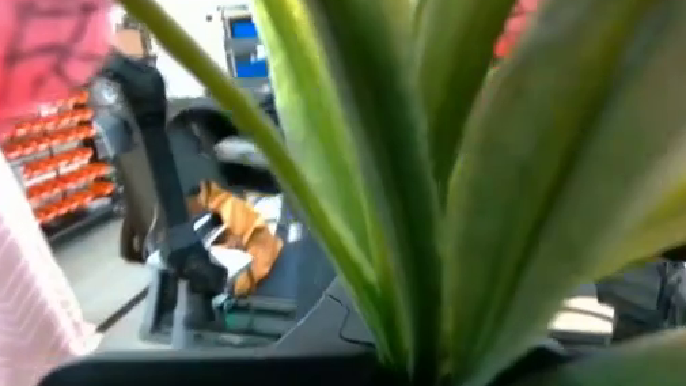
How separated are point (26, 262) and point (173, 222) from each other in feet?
4.963

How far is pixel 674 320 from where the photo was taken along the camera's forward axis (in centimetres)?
50.1

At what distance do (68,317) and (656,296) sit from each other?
2.143 metres

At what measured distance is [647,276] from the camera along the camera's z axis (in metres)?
0.489

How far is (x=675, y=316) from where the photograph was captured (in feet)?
1.634

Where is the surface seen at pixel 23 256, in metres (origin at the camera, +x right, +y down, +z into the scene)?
(-1.287, 0.254, 1.753)

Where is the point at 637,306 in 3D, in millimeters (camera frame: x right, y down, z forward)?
(343, 132, 512)

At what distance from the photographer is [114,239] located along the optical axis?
11.233ft

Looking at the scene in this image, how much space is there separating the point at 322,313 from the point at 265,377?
3.3cm

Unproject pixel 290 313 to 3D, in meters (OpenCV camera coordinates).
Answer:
(-0.087, 0.197, 0.725)

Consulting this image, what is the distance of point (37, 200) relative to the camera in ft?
11.106

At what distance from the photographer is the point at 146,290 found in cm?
265.6

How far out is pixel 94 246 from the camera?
10.964 ft

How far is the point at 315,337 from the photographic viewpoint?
2.39 inches

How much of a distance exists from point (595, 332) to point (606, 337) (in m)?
0.015

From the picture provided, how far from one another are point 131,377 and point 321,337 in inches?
1.16

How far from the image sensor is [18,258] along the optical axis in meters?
1.747
